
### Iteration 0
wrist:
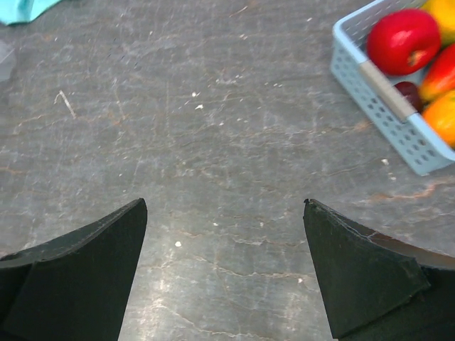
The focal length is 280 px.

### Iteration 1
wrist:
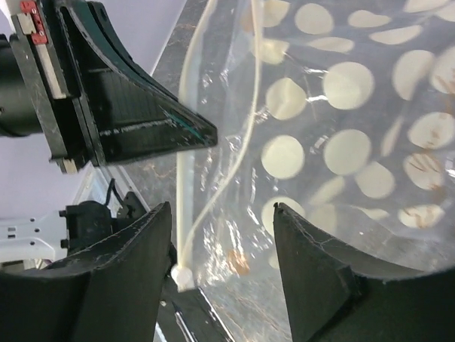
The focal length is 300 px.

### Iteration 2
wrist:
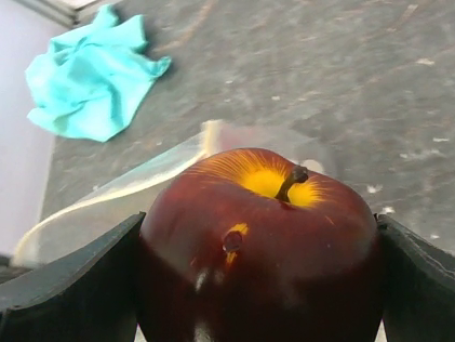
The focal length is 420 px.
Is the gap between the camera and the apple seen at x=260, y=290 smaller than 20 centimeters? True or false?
true
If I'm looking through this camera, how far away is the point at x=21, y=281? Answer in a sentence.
It's about 9.3 centimeters away.
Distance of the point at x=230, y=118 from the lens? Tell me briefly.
Roughly 51.2 centimeters.
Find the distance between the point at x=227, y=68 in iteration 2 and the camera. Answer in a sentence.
Its depth is about 53.5 centimeters.
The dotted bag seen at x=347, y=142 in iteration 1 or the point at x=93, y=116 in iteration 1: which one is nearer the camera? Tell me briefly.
Should be the point at x=93, y=116 in iteration 1.
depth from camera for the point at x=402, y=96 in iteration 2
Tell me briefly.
Estimated at 38.0 centimeters.
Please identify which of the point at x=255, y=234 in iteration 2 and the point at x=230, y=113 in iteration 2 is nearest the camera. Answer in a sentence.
The point at x=255, y=234 in iteration 2 is nearer.
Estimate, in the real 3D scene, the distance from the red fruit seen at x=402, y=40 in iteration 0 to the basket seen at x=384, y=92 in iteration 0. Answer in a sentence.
It comes to 8.6 centimeters.
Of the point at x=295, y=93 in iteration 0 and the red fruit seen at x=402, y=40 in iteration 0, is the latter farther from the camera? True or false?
false
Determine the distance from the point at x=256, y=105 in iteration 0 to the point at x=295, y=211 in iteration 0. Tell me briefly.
About 16.4 centimeters.
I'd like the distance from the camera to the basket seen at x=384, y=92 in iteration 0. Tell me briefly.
Depth: 29.6 centimeters.
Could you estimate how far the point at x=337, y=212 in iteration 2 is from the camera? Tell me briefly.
Maybe 10.6 centimeters.
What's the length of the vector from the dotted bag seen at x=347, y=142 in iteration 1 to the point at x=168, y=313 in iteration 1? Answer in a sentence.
I'd say 37.7 centimeters.
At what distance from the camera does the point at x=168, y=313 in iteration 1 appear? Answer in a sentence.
The depth is 47.2 centimeters.
